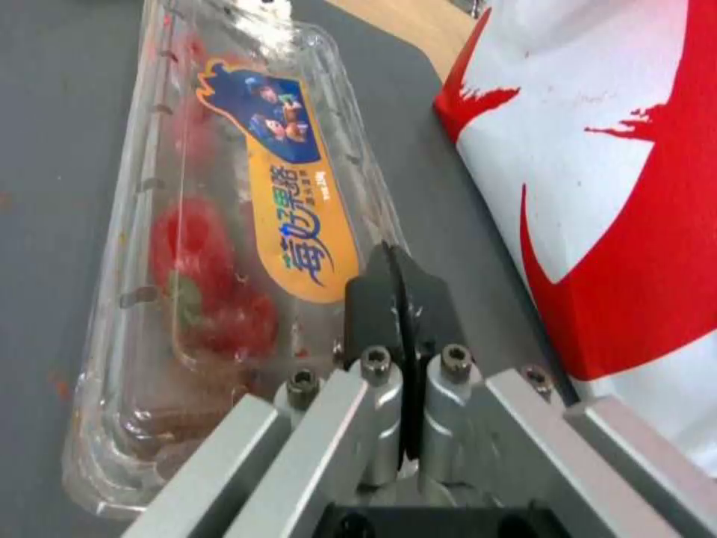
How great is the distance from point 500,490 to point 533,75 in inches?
8.00

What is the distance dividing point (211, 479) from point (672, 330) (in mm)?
197

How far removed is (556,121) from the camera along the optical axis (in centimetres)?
20.6

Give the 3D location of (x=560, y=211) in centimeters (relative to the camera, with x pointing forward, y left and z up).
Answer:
(20.7, -11.6, 2.6)

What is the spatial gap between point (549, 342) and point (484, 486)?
0.601 feet

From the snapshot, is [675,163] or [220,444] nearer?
[220,444]

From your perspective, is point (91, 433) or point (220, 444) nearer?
point (220, 444)

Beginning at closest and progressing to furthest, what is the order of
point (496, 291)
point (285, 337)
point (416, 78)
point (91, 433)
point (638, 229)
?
point (91, 433) < point (285, 337) < point (638, 229) < point (496, 291) < point (416, 78)

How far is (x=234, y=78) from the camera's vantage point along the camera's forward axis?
0.728 ft

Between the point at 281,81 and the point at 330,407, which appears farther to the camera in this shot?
the point at 281,81

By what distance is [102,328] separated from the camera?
122mm

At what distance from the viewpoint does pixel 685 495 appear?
0.064m

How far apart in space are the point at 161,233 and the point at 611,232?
210mm

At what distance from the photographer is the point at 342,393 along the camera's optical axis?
0.274ft

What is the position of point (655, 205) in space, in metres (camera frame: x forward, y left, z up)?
(0.163, -0.135, 0.023)

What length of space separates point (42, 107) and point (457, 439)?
192 millimetres

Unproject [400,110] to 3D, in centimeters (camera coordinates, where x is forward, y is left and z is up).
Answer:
(32.6, -3.9, 10.8)

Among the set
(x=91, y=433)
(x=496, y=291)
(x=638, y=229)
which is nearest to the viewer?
(x=91, y=433)

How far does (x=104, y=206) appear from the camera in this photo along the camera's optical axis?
0.145m

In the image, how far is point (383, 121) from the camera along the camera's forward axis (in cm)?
29.8

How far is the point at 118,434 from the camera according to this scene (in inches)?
4.33

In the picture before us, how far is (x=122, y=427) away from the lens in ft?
0.363

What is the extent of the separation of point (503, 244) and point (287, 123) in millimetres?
175
